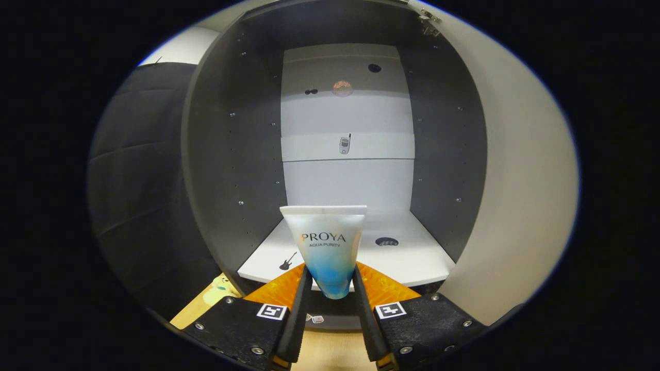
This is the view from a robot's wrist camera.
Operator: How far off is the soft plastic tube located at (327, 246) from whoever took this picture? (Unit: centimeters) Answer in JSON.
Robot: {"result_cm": 10.6}
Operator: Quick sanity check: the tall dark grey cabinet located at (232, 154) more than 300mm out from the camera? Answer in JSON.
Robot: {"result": false}
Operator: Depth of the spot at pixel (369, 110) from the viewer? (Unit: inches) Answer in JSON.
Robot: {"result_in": 15.1}
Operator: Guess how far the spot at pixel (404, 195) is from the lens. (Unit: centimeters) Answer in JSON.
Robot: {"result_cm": 42.9}
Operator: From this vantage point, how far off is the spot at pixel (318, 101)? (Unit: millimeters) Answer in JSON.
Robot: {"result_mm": 389}
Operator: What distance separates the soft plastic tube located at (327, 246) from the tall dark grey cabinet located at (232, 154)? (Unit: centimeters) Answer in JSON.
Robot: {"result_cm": 23.0}
